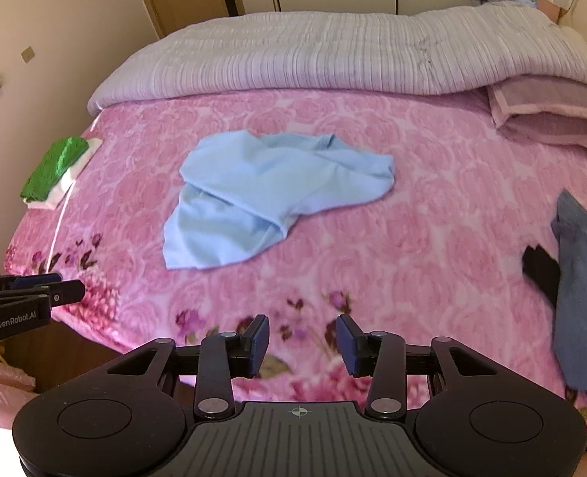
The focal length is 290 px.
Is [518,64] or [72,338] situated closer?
[518,64]

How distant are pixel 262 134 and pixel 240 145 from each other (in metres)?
0.167

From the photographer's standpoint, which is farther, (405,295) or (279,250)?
(279,250)

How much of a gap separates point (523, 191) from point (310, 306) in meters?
0.592

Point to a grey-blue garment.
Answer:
(584, 293)

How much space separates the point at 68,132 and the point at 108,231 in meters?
1.654

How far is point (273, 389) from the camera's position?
43.2 cm

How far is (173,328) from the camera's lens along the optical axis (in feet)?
1.671

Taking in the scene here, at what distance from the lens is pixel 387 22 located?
90.8cm

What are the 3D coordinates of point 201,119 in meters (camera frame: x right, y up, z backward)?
(-0.299, 0.391, -0.875)

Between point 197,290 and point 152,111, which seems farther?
point 152,111

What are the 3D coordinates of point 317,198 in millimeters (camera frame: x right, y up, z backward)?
(48, 81, -593)

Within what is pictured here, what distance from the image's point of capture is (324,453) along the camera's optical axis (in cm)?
4.3

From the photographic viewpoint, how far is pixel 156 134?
2.909ft

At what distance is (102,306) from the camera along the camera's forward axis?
553mm

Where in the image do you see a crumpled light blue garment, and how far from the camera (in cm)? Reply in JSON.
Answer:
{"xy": [269, 191], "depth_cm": 59.5}

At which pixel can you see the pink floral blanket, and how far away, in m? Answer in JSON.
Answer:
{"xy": [438, 222], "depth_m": 0.553}

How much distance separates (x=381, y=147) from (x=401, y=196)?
16.1 centimetres

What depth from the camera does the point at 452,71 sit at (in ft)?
2.172

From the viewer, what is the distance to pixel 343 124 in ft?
2.465
